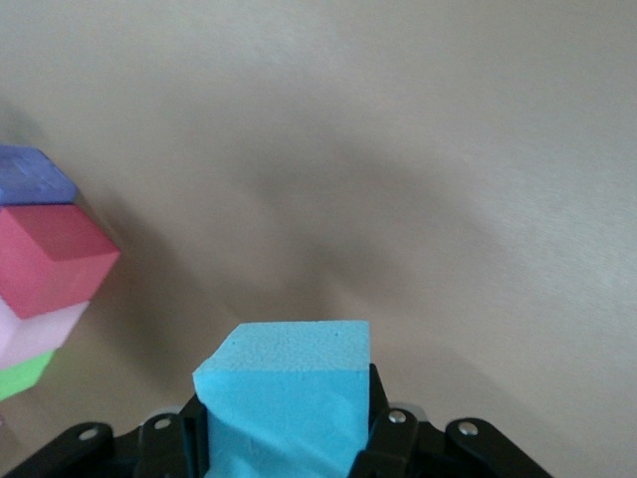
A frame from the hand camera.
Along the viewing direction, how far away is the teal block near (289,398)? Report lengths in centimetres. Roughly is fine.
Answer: Around 11 centimetres.
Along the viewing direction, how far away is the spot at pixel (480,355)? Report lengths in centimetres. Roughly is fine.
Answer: Around 24 centimetres.
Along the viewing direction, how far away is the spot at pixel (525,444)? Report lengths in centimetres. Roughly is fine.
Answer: Around 24 centimetres.
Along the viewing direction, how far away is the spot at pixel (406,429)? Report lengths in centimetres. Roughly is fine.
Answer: Around 11 centimetres.
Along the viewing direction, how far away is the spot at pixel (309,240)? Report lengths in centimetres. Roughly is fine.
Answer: Around 26 centimetres.
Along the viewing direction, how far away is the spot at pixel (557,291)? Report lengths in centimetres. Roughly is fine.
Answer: Around 22 centimetres.
